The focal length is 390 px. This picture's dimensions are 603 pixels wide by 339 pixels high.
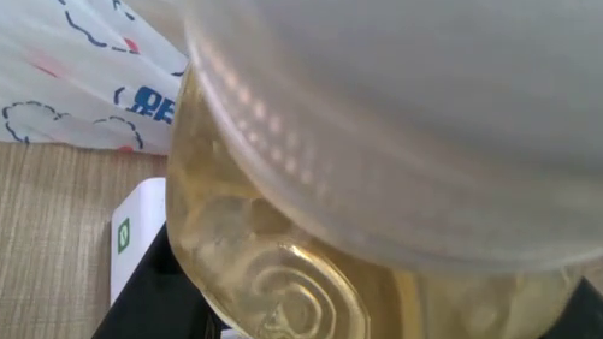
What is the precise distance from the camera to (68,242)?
227 millimetres

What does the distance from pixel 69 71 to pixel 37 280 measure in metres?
0.114

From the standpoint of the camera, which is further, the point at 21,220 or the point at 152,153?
the point at 152,153

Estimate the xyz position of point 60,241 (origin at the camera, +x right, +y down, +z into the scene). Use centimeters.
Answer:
(-13.8, 4.1, 22.5)

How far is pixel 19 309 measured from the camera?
195 millimetres

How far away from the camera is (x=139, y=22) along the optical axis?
231mm

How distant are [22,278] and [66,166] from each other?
3.01 inches

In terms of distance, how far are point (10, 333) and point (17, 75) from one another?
5.31 inches

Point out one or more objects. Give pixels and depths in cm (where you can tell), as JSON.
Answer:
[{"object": "scanner", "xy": [131, 219], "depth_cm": 22.2}, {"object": "bag", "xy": [47, 55], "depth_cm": 21.0}, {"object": "bottle", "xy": [397, 198]}]

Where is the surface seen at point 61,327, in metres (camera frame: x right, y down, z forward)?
(-0.124, 0.082, 0.201)

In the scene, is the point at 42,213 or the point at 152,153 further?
the point at 152,153

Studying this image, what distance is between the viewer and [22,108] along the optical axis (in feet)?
0.748

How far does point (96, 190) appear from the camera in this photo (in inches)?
10.03

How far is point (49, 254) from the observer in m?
0.218

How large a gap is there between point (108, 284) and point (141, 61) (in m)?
0.129

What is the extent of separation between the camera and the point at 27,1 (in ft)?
0.647

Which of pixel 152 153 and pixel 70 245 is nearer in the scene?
pixel 70 245

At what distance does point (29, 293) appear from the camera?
0.201m
